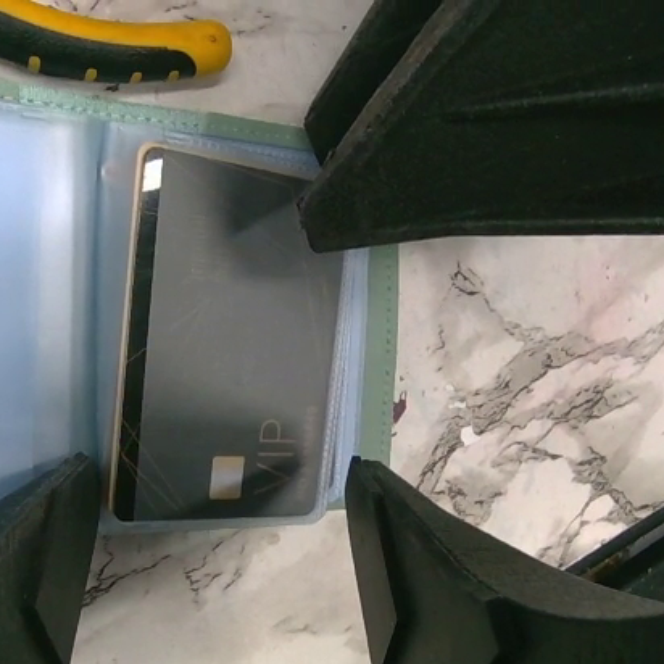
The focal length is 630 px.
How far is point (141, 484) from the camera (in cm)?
15.1
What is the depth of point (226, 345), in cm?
15.1
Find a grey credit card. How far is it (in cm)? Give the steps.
Location: (232, 315)
Opposite edges: (213, 518), (246, 167)
Size in the image = √((246 − 213)² + (518 − 167)²) = 353 px
True size ≈ 8.6 cm
Distance = focal length × true size ÷ size in the image = 630 × 8.6 ÷ 353 = 15.3 cm
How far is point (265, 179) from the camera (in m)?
0.146
